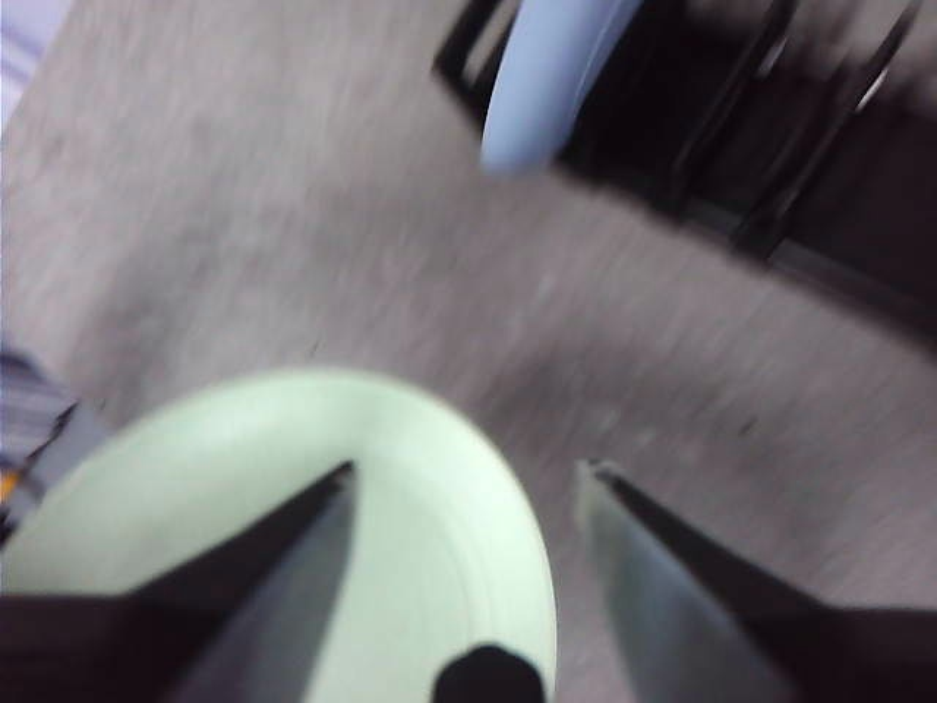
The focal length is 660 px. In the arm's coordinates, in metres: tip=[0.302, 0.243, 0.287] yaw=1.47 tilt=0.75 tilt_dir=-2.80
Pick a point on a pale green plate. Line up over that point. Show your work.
Pale green plate: pixel (447, 574)
Going straight down, the gripper lands at: (650, 526)
Gap right in the image ≈ -0.059 m
Gap up in the image ≈ -0.023 m
Image right, in the arm's axes = (cos(yaw), sin(yaw)) = (cos(1.47), sin(1.47)) = (0.101, 0.995)
Image up, in the arm's axes = (-sin(yaw), cos(yaw)) = (-0.995, 0.101)
Move = gap right · image right + gap up · image up = -0.059 · (0.101, 0.995) + (-0.023) · (-0.995, 0.101) = (0.017, -0.061) m
New position = tip + move = (0.302, 0.243) + (0.017, -0.061) = (0.319, 0.182) m
Distance to move = √(0.017² + (-0.061)²) = 0.063 m
Already lined up (within 0.02 m)? 0.063 ≥ 0.02, so no
